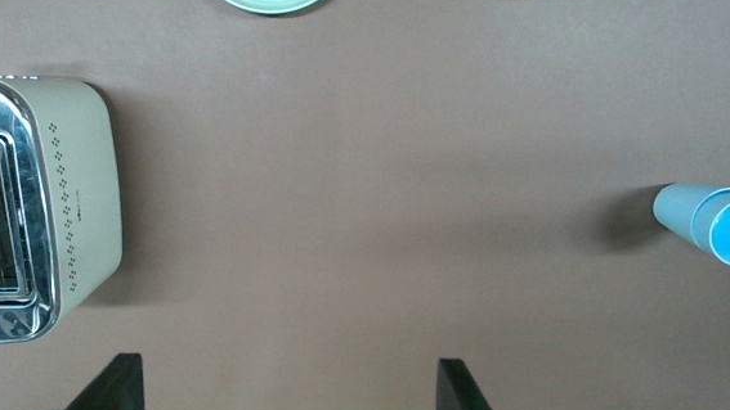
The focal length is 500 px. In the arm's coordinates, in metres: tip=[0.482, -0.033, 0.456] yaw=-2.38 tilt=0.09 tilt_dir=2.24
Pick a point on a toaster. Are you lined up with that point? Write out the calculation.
Toaster: at (22, 147)
Where the gripper would land: (316, 181)
Error right in the image ≈ -0.254 m
Error up in the image ≈ 0.063 m
Image right, in the arm's axes = (cos(yaw), sin(yaw)) = (cos(-2.38), sin(-2.38)) = (-0.724, -0.690)
Image up, in the arm's axes = (-sin(yaw), cos(yaw)) = (0.690, -0.724)
Move = error right × image right + error up × image up = -0.254 × (-0.724, -0.690) + 0.063 × (0.690, -0.724) = (0.227, 0.130) m
Goal = tip + move = (0.482, -0.033) + (0.227, 0.130) = (0.709, 0.097) m
Distance to move = √(0.227² + 0.130²) = 0.262 m
Lined up (within 0.02 m)? 0.262 ≥ 0.02, so no
